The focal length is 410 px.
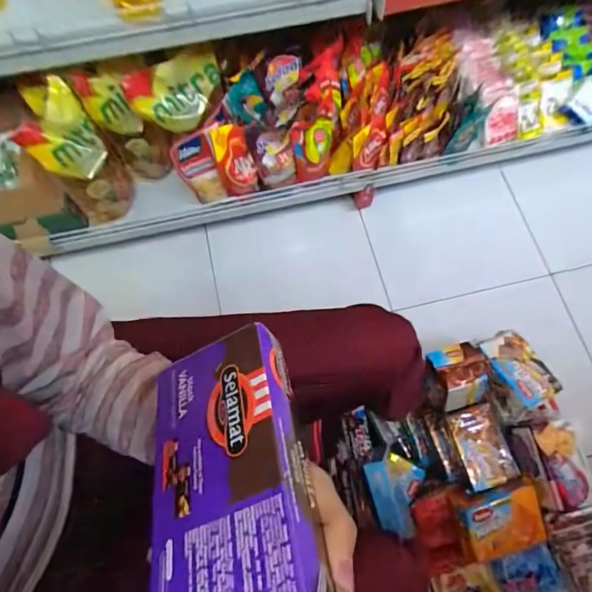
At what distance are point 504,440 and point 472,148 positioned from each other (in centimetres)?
63.1

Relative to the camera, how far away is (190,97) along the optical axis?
806 mm

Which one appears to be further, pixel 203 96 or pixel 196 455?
pixel 203 96

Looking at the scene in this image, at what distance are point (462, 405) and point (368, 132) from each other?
1.810 feet

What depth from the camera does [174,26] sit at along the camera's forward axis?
0.664 metres

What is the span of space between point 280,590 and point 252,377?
0.349 ft

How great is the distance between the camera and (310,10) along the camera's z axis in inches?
27.96

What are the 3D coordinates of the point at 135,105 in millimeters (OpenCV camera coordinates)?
(-299, -354, 768)

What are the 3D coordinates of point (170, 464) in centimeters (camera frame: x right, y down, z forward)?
(-7.2, 9.6, 23.7)

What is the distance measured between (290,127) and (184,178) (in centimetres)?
23.9

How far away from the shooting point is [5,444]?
285 mm

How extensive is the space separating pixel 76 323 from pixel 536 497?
668 millimetres

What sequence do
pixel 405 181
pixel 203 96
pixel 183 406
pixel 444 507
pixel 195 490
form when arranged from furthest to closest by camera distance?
pixel 405 181
pixel 203 96
pixel 444 507
pixel 183 406
pixel 195 490

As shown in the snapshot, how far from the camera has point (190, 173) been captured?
2.746 feet

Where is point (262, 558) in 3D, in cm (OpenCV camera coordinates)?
(-1.5, 11.6, 18.3)

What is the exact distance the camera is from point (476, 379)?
646 millimetres

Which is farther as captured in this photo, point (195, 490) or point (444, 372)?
point (444, 372)

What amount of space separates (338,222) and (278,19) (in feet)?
1.537

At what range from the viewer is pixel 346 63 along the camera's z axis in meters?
0.874

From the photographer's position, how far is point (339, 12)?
71.8 cm

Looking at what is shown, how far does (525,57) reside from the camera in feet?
3.050

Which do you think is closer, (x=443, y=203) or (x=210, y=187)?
(x=210, y=187)

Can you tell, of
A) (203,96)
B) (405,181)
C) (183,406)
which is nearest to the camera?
(183,406)
